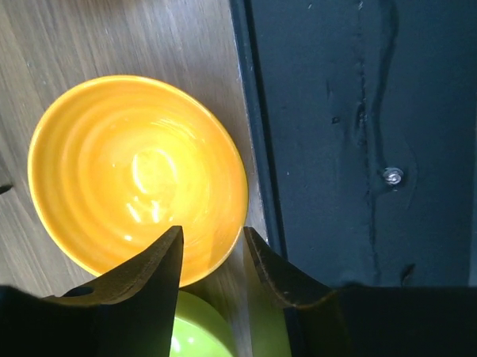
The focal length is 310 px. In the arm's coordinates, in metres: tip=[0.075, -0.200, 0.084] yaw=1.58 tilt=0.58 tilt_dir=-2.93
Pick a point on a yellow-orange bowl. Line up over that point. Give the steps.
Yellow-orange bowl: at (131, 160)
Going straight down, the gripper lands at: (222, 208)
Gap right in the image: about -0.062 m
Gap up in the image: about 0.024 m
Image right, in the arm's axes = (cos(yaw), sin(yaw)) = (cos(1.58), sin(1.58)) = (-0.009, 1.000)
Image up, in the arm's axes = (-sin(yaw), cos(yaw)) = (-1.000, -0.009)
Move = gap right * image right + gap up * image up = -0.062 * (-0.009, 1.000) + 0.024 * (-1.000, -0.009) = (-0.023, -0.062) m
Target = tip + move = (0.075, -0.200) + (-0.023, -0.062) = (0.052, -0.262) m
Distance to move = sqrt((-0.023)^2 + (-0.062)^2) = 0.066 m
Already lined up (within 0.02 m)? 0.066 >= 0.02, so no
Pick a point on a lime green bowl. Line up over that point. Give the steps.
Lime green bowl: at (203, 354)
Going straight down, the gripper lands at: (222, 208)
Gap right in the image: about -0.019 m
Gap up in the image: about -0.129 m
Image right, in the arm's axes = (cos(yaw), sin(yaw)) = (cos(1.58), sin(1.58)) = (-0.009, 1.000)
Image up, in the arm's axes = (-sin(yaw), cos(yaw)) = (-1.000, -0.009)
Move = gap right * image right + gap up * image up = -0.019 * (-0.009, 1.000) + (-0.129) * (-1.000, -0.009) = (0.129, -0.018) m
Target = tip + move = (0.075, -0.200) + (0.129, -0.018) = (0.204, -0.218) m
Distance to move = sqrt(0.129^2 + (-0.018)^2) = 0.130 m
Already lined up (within 0.02 m)? 0.130 >= 0.02, so no
